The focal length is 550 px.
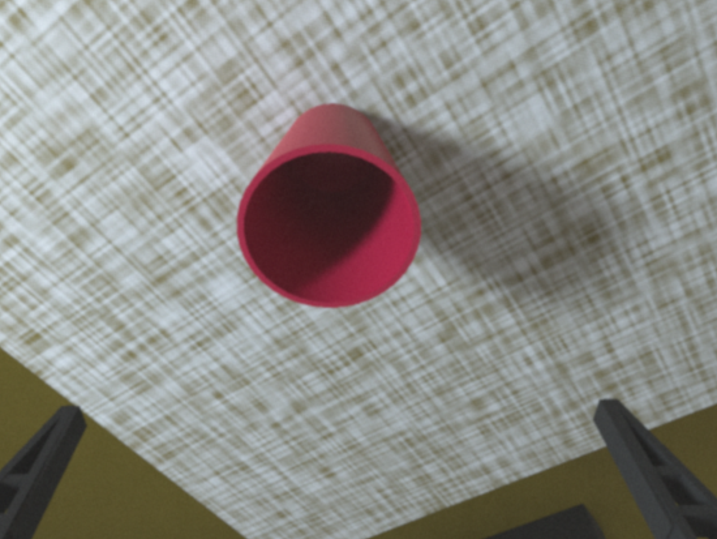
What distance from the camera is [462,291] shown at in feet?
1.18

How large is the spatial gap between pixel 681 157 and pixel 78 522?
6.304 feet

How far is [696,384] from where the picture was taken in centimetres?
40.7

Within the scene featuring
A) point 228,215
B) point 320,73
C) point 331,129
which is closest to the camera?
point 331,129

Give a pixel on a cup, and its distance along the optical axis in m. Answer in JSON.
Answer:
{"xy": [329, 213], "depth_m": 0.298}

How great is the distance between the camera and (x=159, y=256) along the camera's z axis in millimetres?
340

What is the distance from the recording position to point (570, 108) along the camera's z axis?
0.30 meters

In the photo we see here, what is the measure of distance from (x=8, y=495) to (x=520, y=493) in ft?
5.72

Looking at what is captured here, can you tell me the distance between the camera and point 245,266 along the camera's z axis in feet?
1.13

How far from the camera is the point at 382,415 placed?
0.42m

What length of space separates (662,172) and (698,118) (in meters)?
0.03

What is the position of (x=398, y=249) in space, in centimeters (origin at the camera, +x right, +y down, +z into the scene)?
(1.7, -0.9, 24.1)

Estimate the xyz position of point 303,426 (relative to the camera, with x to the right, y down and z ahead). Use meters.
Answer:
(-0.043, 0.121, 0.424)

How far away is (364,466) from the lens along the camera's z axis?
0.45m

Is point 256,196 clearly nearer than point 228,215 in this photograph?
Yes

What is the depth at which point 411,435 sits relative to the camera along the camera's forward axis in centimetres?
43.1

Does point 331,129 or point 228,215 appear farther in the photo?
point 228,215

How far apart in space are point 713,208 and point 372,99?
0.21 m
